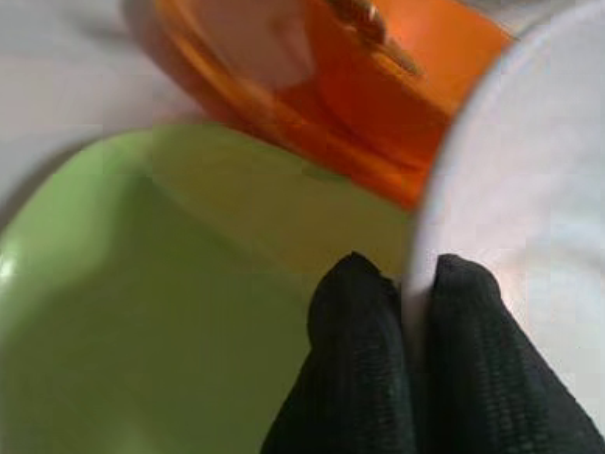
Judging by eye, the point at (28,268) is 16.1 centimetres from the camera.
The point at (160,17) appears at a camera distance of 28.2 centimetres.
For the point at (131,38) versus the point at (601,260), closer to the camera is the point at (601,260).
The image puts the point at (220,145) at a depth of 24.3 centimetres.
